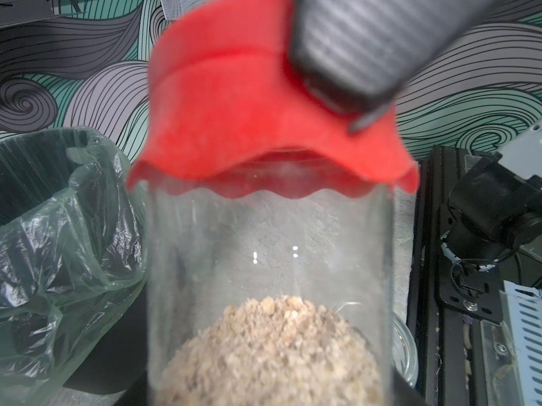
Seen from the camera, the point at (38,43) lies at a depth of 439 mm.
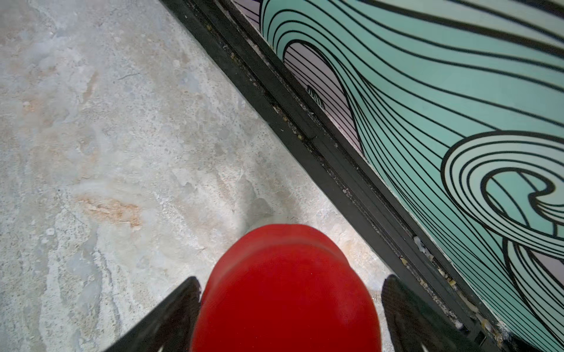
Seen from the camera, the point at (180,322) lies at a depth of 80 mm.
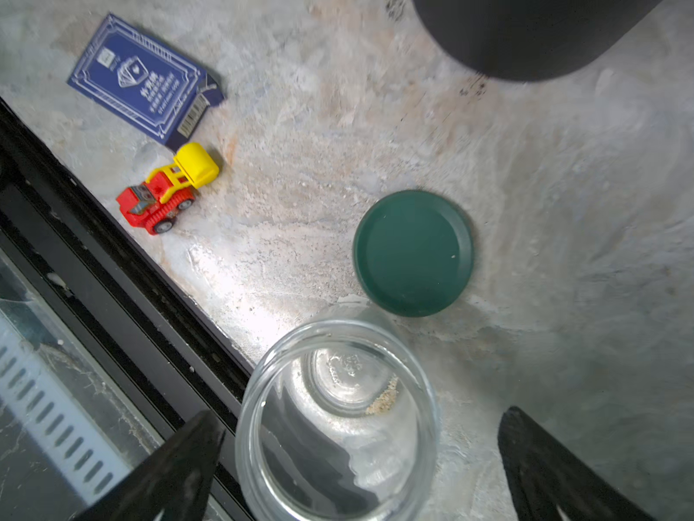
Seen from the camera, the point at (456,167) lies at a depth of 216 mm.
